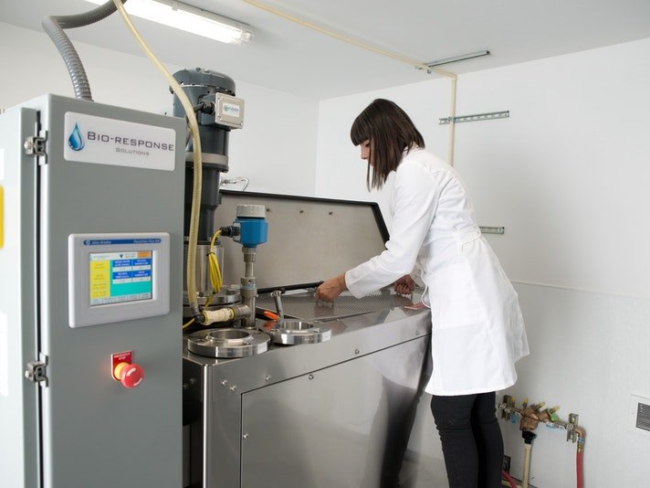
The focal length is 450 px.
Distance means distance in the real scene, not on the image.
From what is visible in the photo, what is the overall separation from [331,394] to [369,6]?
1427 millimetres

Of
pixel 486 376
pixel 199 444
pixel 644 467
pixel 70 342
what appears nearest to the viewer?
pixel 70 342

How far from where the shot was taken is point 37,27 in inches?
88.8

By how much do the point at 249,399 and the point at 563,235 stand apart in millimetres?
1687

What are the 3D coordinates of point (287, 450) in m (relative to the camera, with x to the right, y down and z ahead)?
(-0.09, 0.47, 1.03)

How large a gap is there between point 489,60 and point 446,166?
114 cm

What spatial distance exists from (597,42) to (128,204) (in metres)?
2.02

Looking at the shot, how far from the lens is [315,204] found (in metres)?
1.65

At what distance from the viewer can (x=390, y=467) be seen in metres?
1.41

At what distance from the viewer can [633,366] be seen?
1.84 metres

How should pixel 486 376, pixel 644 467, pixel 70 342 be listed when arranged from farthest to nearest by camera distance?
1. pixel 644 467
2. pixel 486 376
3. pixel 70 342

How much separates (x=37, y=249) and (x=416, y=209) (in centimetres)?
94

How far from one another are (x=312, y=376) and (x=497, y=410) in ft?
4.81

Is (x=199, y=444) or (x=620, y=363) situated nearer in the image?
(x=199, y=444)

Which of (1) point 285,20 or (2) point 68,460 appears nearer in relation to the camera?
(2) point 68,460

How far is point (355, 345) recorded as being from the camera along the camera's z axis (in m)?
1.18

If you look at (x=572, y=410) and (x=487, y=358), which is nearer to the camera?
(x=487, y=358)

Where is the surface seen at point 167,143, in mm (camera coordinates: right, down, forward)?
(-263, -169, 767)

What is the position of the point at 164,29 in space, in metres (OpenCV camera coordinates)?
(-0.75, -1.00, 2.14)

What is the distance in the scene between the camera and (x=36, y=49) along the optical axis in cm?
231

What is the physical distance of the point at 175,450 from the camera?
0.82m

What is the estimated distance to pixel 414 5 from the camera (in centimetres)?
169

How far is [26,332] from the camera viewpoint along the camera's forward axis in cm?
67
